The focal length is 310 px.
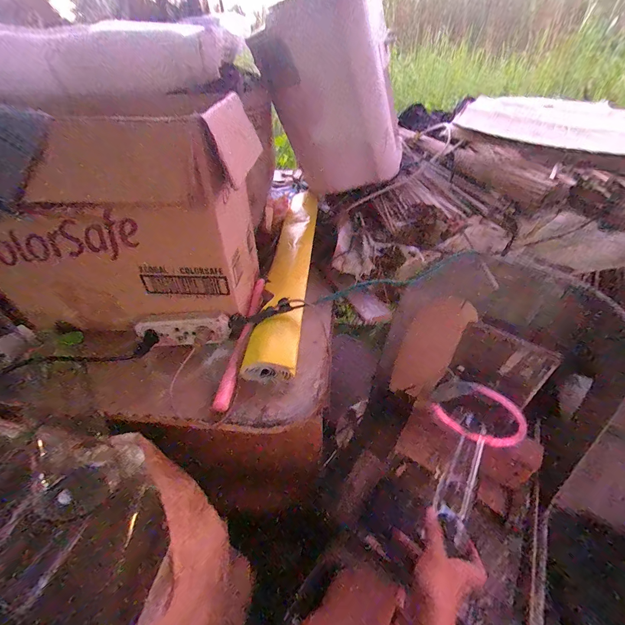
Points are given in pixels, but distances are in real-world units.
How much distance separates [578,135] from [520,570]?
0.870 metres

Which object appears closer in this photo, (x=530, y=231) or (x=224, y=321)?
(x=224, y=321)

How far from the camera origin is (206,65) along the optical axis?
456 mm

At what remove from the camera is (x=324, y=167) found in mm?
739

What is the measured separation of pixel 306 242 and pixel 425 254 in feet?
0.816

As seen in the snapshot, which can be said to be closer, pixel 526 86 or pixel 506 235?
pixel 506 235

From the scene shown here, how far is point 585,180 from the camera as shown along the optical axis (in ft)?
1.994

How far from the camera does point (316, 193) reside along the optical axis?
78.2cm

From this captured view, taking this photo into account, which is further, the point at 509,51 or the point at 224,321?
the point at 509,51

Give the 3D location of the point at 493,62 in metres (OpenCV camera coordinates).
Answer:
(0.729, -1.010, 1.256)

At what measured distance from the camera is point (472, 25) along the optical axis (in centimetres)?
119.3

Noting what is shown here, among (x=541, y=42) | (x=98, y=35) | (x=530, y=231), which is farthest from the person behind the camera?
(x=541, y=42)

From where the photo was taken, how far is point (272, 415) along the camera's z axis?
0.392 metres

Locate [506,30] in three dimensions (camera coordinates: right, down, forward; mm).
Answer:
(732, -1063, 1175)

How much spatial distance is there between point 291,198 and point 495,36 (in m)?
1.113

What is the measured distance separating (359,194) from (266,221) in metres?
0.232

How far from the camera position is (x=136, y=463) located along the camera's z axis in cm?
39.5

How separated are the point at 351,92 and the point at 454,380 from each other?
1.985 feet

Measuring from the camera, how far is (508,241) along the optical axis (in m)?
0.661

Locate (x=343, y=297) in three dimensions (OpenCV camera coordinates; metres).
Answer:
(0.058, -0.029, 0.580)

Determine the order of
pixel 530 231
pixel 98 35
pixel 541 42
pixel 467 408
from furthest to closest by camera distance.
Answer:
pixel 541 42
pixel 530 231
pixel 467 408
pixel 98 35

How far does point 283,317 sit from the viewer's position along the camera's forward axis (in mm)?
468

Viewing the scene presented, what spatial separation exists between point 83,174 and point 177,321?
21.4 cm
